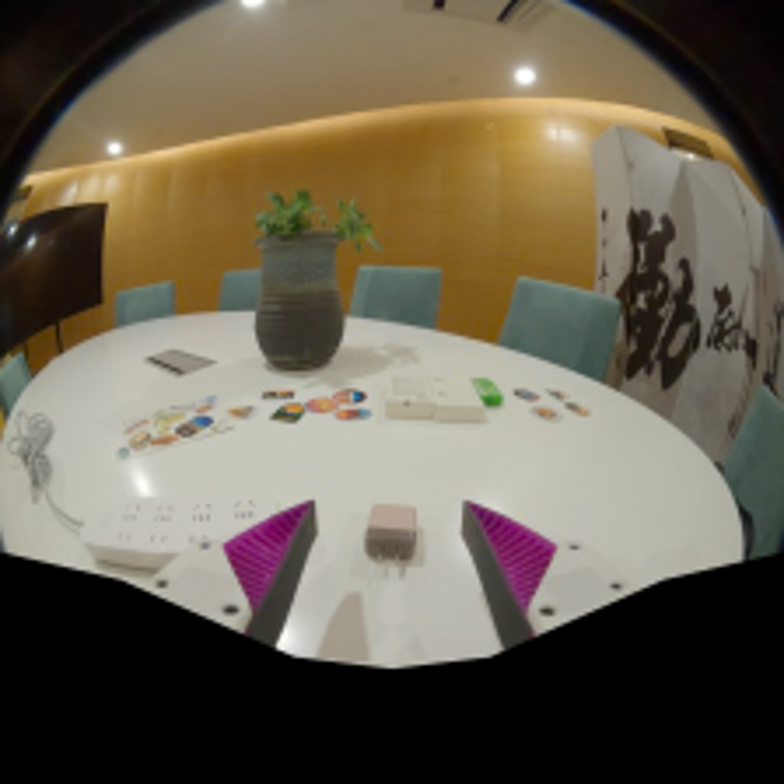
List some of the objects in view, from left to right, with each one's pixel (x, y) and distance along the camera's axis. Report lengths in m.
gray notebook: [180, 362]; 0.656 m
teal chair: [239, 292]; 1.607 m
green leafy plant: [285, 218]; 0.476 m
dark ceramic vase: [299, 323]; 0.556 m
colorful sticker: [344, 397]; 0.517 m
teal chair: [407, 295]; 1.423 m
teal chair: [568, 327]; 1.021 m

